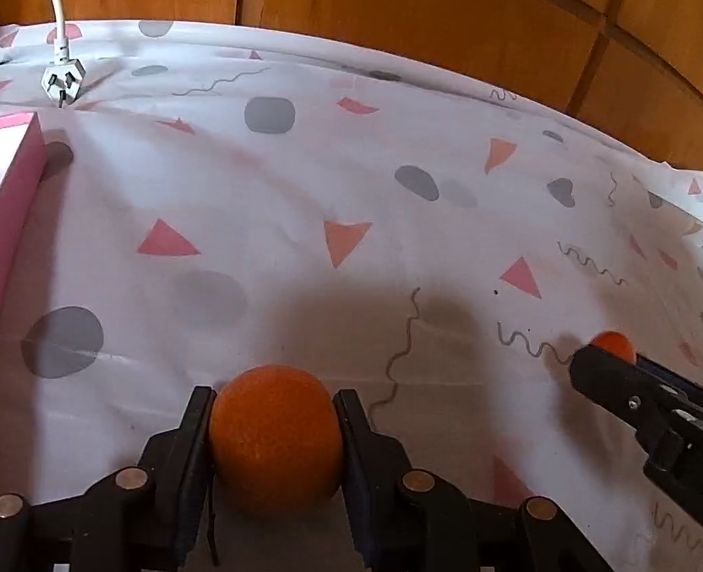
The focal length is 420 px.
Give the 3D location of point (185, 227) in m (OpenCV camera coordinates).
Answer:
(-0.072, -0.026, 0.171)

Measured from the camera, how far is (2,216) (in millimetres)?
115

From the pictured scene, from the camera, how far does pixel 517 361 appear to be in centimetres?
18.1

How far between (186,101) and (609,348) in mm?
266

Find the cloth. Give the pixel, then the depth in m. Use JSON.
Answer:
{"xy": [345, 169], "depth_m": 0.242}

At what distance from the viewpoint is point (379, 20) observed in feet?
1.154

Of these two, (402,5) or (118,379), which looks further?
(402,5)

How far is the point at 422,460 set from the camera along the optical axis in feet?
0.433

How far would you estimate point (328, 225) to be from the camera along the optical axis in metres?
0.203

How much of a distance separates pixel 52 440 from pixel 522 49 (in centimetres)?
50.5

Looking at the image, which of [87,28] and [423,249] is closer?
[423,249]

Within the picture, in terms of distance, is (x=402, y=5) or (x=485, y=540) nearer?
(x=485, y=540)

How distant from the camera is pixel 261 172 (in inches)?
8.49

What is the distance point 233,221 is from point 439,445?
0.129 metres

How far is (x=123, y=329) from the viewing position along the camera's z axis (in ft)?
0.419

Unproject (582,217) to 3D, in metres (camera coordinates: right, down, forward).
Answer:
(0.193, -0.054, 0.303)

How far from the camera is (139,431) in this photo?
0.107m

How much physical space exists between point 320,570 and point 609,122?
578 mm
